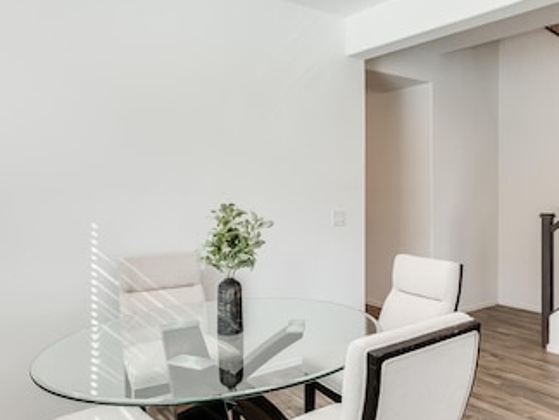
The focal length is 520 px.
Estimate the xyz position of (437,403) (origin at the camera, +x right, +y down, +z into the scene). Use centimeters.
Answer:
(45, 55, 145)

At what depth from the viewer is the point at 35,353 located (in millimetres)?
3146

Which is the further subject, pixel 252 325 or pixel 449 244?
pixel 449 244

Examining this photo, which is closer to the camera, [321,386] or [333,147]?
[321,386]

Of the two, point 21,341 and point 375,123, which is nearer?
point 21,341

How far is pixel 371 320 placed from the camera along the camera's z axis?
2516mm

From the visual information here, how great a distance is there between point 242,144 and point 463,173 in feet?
8.70

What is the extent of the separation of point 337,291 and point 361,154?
44.6 inches

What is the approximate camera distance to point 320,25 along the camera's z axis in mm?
4048

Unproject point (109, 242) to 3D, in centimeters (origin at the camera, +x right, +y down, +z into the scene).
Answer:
(-95, 18, 333)

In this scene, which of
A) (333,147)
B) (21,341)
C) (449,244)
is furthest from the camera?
(449,244)

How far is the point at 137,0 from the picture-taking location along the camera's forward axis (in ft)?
11.1

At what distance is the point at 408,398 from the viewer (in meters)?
1.36

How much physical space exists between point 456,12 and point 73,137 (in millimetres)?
2403

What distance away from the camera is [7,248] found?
10.1 ft

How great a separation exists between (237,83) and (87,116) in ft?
3.21

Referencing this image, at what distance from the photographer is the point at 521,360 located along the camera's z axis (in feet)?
12.4

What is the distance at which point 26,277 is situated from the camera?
3.11 metres

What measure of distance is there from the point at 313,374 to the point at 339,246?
2415 millimetres

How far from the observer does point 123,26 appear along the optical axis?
334 centimetres

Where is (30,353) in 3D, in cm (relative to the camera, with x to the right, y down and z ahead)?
(-127, 75, 314)

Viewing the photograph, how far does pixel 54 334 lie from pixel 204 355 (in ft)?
4.58

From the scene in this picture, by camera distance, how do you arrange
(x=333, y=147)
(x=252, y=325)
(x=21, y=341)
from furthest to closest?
(x=333, y=147) → (x=21, y=341) → (x=252, y=325)
